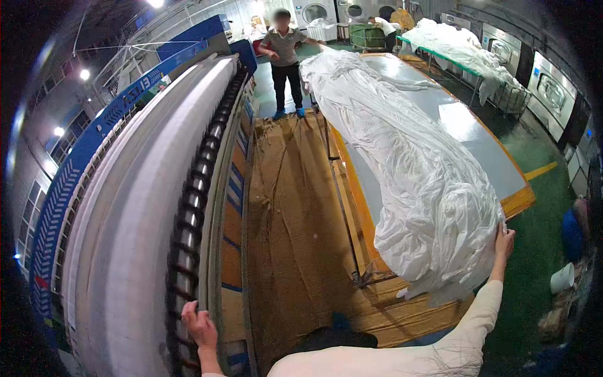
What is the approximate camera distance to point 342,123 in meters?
1.073

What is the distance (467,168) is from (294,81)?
9.205ft

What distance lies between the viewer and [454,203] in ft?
1.561

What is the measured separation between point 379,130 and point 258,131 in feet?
7.942

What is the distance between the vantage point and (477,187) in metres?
0.472

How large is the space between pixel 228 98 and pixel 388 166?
1.581 meters

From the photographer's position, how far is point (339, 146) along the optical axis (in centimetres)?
100.5

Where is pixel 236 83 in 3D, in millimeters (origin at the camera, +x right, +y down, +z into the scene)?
(-798, -1265, 1763)

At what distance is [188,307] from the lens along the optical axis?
0.375m

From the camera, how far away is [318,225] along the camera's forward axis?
1.717 m

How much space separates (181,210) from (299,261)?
1.056 metres

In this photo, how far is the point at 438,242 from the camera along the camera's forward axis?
50.9 cm

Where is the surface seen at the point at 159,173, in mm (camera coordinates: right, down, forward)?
(-635, -101, 637)

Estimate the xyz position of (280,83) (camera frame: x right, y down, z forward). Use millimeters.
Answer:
(-432, -1760, 2591)

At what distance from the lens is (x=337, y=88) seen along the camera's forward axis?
119.1 centimetres

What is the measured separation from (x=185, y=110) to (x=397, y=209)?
1213mm

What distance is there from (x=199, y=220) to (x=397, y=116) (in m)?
1.048

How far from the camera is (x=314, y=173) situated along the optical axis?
2.138 metres
